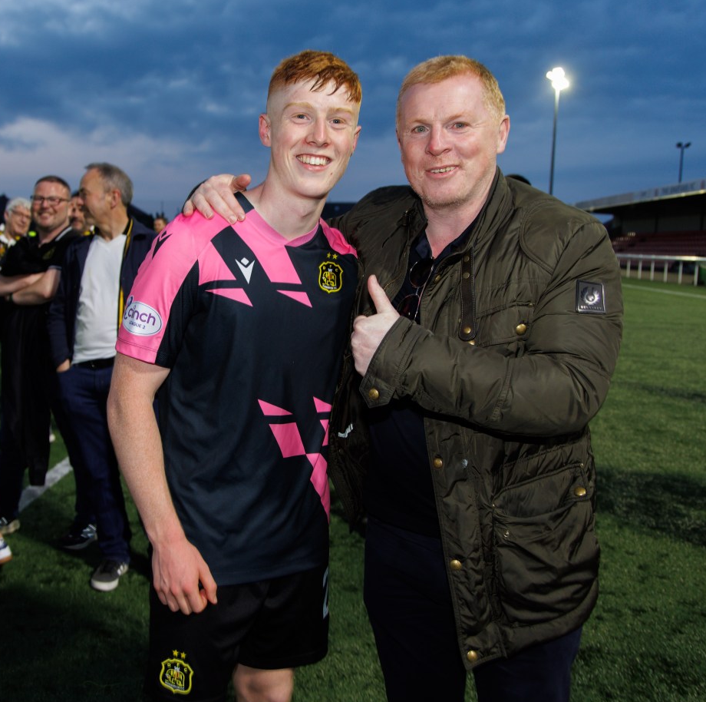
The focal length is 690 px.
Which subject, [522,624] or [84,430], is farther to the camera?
[84,430]

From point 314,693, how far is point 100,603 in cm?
144

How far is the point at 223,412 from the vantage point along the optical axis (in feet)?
6.40

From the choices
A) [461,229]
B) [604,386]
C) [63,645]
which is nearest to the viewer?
[604,386]

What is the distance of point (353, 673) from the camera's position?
10.4 feet

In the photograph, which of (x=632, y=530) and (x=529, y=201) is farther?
(x=632, y=530)

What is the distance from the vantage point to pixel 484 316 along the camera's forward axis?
73.8 inches

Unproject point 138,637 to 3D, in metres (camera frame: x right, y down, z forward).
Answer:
(-1.08, 1.43, 3.45)

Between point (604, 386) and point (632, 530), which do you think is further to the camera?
point (632, 530)

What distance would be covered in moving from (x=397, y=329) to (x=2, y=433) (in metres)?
3.75

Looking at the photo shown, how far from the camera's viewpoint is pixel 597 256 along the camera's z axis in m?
1.82

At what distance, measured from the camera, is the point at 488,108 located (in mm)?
2011

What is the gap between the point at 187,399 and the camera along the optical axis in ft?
6.42

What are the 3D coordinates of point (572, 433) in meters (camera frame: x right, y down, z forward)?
(0.61, 0.23, 1.92)

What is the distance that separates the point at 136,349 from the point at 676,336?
1517cm

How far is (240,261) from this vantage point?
76.2 inches

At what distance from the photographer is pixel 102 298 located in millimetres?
4020

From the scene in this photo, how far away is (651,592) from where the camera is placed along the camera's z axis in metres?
4.01

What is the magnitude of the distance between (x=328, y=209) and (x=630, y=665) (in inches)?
1359

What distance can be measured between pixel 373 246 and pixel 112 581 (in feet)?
9.07

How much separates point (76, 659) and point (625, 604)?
291 cm

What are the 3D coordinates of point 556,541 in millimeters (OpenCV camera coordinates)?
(557, 521, 1874)

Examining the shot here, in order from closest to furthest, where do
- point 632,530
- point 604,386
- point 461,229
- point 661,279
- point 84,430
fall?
point 604,386
point 461,229
point 84,430
point 632,530
point 661,279
